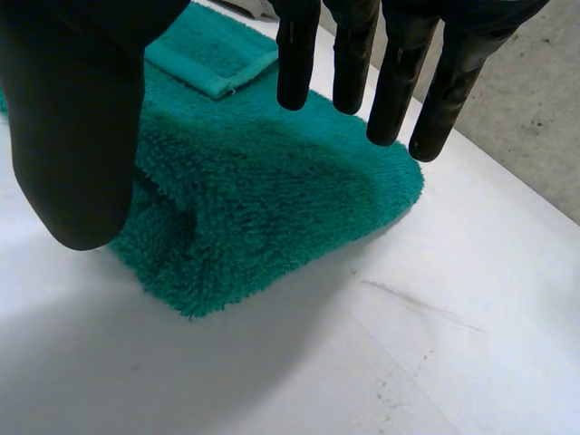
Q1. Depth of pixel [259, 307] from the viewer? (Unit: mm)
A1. about 138 millimeters

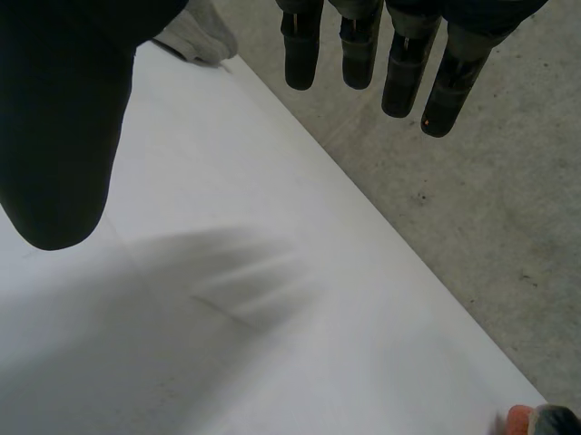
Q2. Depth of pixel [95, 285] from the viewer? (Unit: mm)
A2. about 174 millimeters

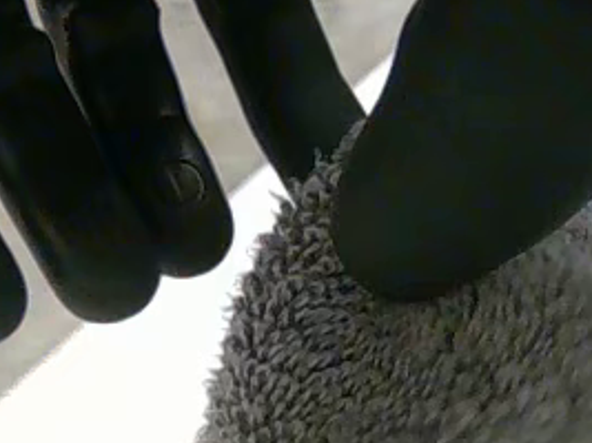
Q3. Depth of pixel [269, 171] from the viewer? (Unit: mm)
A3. about 769 millimeters

